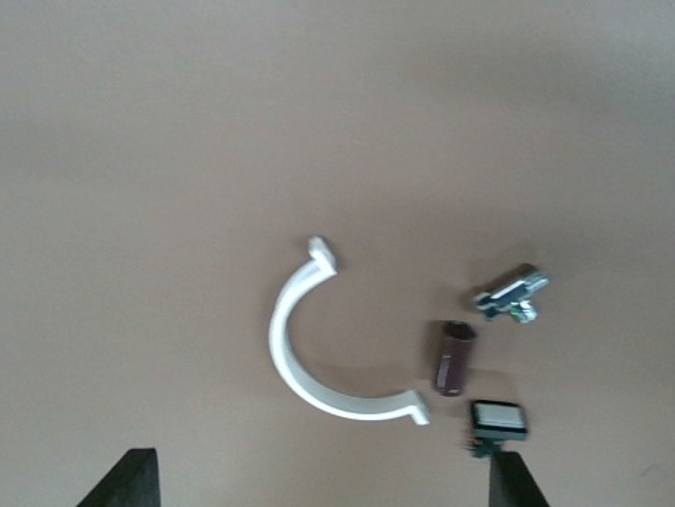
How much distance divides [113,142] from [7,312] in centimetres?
19.7

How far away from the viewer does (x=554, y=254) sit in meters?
0.456

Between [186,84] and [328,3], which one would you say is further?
[186,84]

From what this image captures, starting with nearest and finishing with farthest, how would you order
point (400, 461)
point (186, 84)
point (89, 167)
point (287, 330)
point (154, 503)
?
point (154, 503) → point (186, 84) → point (89, 167) → point (287, 330) → point (400, 461)

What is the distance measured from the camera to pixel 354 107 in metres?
0.419

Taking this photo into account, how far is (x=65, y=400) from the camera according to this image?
0.548m

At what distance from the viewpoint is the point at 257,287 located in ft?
1.592

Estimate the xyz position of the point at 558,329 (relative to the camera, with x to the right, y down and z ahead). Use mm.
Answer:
(195, 67, 485)

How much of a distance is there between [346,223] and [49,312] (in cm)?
28.0

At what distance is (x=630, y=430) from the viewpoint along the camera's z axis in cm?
52.5

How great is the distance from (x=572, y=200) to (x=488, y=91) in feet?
0.364

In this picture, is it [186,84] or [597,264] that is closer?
[186,84]

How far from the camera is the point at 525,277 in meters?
0.452

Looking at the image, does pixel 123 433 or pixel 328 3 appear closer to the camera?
pixel 328 3

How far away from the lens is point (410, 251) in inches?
18.24

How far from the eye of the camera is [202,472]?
0.577 meters

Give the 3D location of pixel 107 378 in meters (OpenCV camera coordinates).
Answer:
(-0.217, 0.119, 0.534)

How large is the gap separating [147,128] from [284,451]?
331 mm

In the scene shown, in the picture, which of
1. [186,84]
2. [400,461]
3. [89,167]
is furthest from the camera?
[400,461]

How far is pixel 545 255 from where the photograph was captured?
18.01 inches

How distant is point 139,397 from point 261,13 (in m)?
0.364

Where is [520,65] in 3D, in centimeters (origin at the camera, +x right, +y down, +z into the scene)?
(13.1, -13.4, 40.0)

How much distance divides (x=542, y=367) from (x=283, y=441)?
0.259 m
